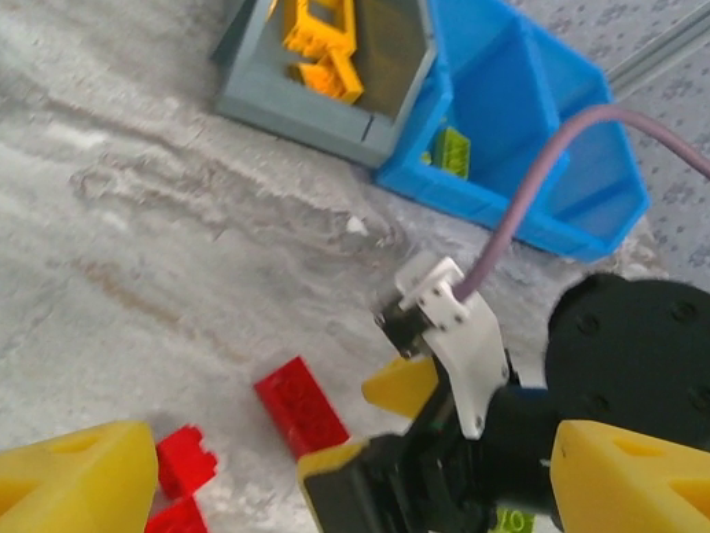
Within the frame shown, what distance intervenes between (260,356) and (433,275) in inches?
6.62

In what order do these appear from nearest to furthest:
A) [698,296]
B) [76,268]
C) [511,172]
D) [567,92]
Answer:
1. [698,296]
2. [76,268]
3. [511,172]
4. [567,92]

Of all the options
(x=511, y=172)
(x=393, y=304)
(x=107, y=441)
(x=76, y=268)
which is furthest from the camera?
(x=511, y=172)

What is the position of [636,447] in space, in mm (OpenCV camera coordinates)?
(41, 26, 80)

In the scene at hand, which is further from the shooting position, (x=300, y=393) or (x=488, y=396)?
(x=300, y=393)

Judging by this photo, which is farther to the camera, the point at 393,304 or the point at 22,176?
the point at 22,176

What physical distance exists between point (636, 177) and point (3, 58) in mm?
596

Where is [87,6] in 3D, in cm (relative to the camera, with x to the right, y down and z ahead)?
(-20.3, -19.7, 39.4)

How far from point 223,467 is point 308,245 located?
0.584 ft

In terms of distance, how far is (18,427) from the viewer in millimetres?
271

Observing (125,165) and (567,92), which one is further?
(567,92)

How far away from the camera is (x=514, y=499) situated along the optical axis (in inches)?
9.37

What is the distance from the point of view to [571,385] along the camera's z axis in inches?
6.55

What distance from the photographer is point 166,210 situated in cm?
36.8

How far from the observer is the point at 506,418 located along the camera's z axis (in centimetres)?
24.1

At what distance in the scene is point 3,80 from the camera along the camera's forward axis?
0.335 m

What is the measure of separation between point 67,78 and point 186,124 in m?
0.084

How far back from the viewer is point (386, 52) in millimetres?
482

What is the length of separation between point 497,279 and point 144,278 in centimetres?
35.5

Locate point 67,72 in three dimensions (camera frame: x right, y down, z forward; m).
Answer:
(-0.200, -0.135, 0.364)

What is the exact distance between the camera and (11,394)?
0.902ft

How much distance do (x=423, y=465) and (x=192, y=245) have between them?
22.2 centimetres

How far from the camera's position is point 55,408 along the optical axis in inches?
11.20
